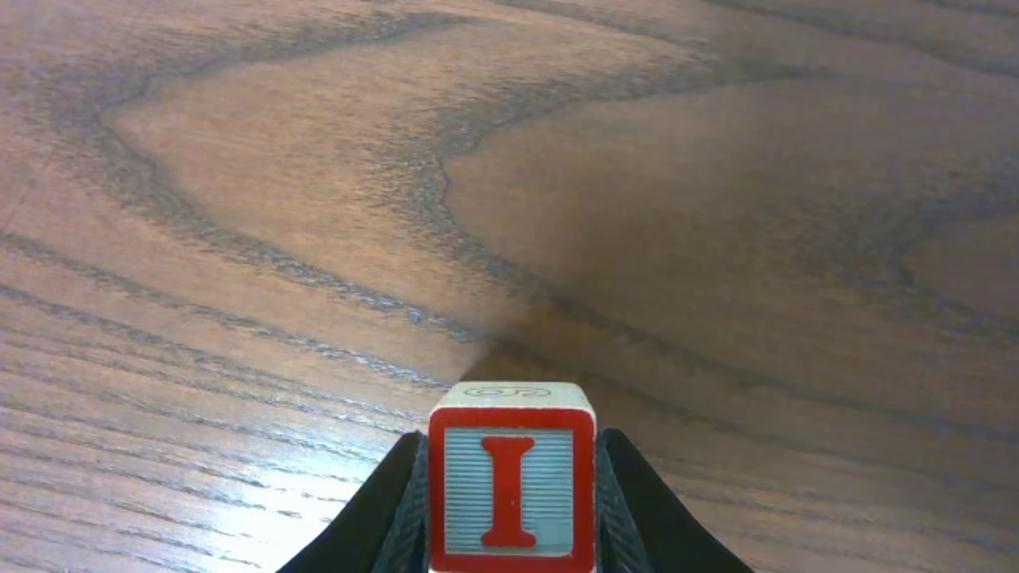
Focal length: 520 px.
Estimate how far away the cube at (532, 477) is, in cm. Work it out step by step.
Real size ~ 2.5 cm
Endpoints: (430, 477), (593, 477)
Size in the image = 593 - 430 = 163 px
Distance from the camera = focal length * real size / size in the image = 520 * 2.5 / 163 = 8.0 cm
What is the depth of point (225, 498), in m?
0.12
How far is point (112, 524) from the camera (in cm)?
12.6
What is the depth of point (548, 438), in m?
0.08
